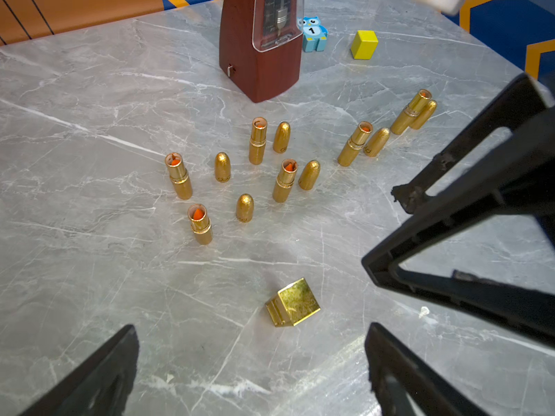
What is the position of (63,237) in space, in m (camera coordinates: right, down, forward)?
(-0.221, 0.029, 0.220)

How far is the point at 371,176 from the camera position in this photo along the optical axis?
1.037ft

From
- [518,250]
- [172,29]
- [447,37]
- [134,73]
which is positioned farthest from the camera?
[447,37]

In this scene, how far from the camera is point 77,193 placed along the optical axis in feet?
0.79

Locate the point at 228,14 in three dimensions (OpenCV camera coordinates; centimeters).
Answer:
(-6.4, -23.4, 29.2)

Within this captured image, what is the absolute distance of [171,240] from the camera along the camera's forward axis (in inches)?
9.36

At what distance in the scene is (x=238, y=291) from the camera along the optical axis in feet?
0.75

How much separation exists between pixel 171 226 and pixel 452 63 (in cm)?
54.4

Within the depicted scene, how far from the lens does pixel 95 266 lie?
0.21 metres

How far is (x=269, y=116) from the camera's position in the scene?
1.094 feet

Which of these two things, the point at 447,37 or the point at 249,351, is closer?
the point at 249,351

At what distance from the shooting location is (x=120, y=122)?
0.29m

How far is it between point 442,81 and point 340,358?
1.463ft

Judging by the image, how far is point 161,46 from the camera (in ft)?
1.20

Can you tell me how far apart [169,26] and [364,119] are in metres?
0.37

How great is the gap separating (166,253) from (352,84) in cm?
36.6

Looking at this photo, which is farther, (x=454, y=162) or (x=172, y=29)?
(x=172, y=29)

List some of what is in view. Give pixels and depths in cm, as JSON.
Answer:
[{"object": "gold tubes", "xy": [282, 180], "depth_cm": 23.9}, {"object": "table", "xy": [72, 288], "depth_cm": 20.4}]
